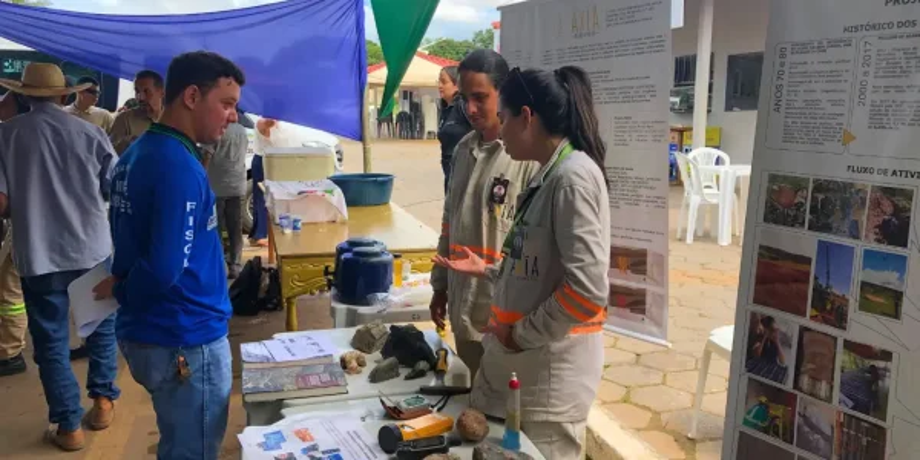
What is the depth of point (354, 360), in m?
2.062
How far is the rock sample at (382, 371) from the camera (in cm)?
197.9
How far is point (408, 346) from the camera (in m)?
2.078
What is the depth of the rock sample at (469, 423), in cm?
159.1
